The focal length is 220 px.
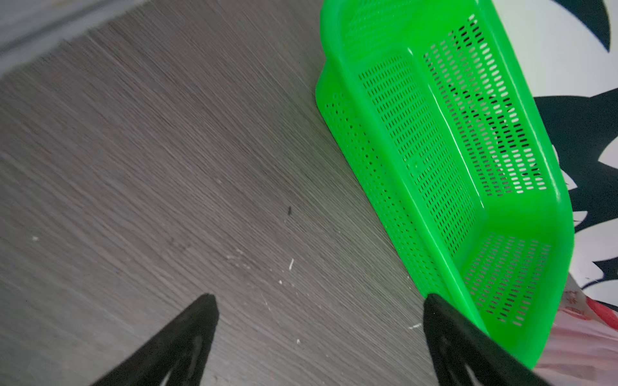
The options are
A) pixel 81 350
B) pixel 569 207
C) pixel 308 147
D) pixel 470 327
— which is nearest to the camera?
pixel 470 327

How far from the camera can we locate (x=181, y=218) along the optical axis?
0.178 meters

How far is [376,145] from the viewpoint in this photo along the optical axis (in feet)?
0.551

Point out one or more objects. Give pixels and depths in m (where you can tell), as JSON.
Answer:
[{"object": "green perforated basket", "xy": [435, 150], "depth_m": 0.334}, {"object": "plastic bag", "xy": [585, 337]}]

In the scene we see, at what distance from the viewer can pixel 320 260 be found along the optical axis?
0.747ft

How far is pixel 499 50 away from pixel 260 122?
0.310 metres

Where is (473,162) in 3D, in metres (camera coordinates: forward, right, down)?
(0.351, 0.260, -0.037)

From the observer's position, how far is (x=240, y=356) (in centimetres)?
18.3

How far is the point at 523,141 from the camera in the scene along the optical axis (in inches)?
11.65

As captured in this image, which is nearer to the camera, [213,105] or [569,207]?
[213,105]

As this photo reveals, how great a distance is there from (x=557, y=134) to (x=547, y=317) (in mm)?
313

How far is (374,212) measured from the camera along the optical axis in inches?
10.55

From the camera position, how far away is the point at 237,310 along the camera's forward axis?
187 mm

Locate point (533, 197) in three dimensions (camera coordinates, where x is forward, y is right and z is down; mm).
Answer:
(308, 314, 14)

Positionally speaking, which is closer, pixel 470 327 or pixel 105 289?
pixel 470 327

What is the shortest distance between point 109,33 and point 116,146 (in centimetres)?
8.8

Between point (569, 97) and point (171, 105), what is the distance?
1.770ft

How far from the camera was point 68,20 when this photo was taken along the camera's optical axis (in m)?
0.163
